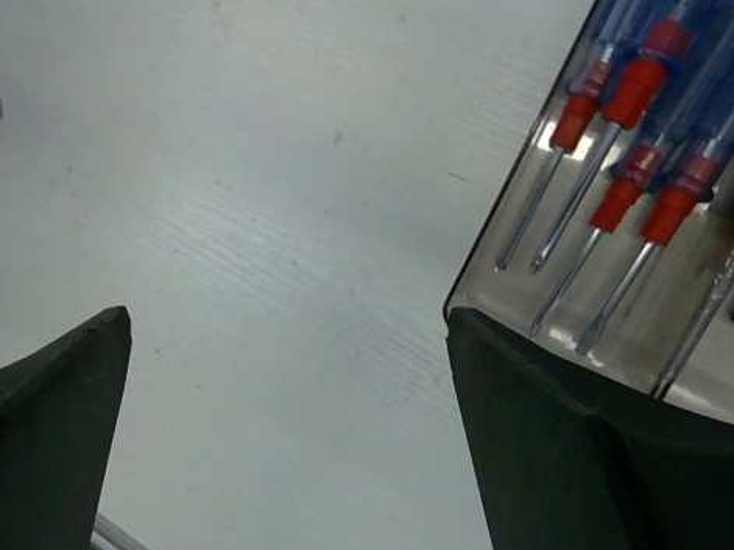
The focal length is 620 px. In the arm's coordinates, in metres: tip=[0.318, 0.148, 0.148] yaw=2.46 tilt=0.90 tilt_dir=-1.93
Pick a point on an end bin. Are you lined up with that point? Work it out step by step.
End bin: at (482, 293)
Going straight down, the gripper lands at: (406, 272)
Gap right in the picture ≈ 0.036 m
Gap up in the picture ≈ -0.009 m
Picture right, in the arm's axes = (cos(yaw), sin(yaw)) = (cos(2.46), sin(2.46)) = (-0.777, 0.630)
Picture up, in the arm's axes = (-sin(yaw), cos(yaw)) = (-0.630, -0.777)
Move = gap right × picture right + gap up × picture up = 0.036 × (-0.777, 0.630) + (-0.009) × (-0.630, -0.777) = (-0.022, 0.030) m
New position = tip + move = (0.318, 0.148) + (-0.022, 0.030) = (0.296, 0.178) m
Length of the move = √((-0.022)² + 0.030²) = 0.037 m
Lined up (within 0.02 m)? 0.037 ≥ 0.02, so no
